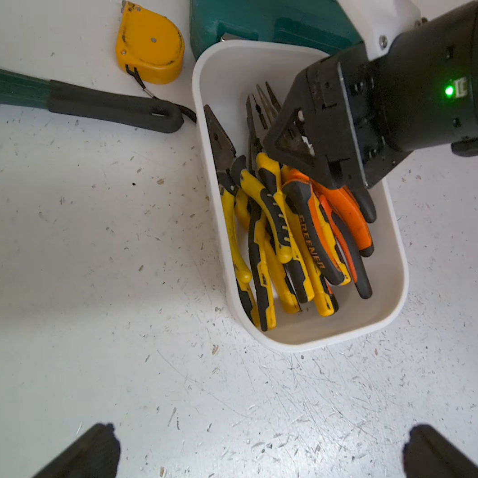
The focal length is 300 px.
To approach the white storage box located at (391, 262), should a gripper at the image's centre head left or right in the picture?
Right.
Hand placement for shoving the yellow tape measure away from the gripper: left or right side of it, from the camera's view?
Right.
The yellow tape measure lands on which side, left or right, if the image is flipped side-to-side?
Right.
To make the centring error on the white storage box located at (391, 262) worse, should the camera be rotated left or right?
Left.
